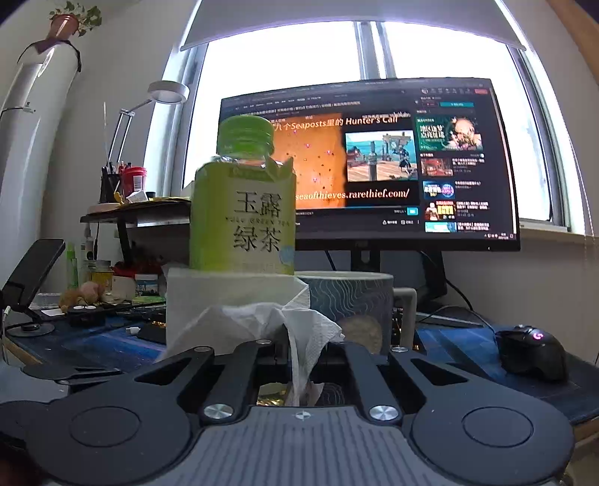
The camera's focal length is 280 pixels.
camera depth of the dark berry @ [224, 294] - not in view
the bottle @ [243, 209] z distance from camera - 15 cm
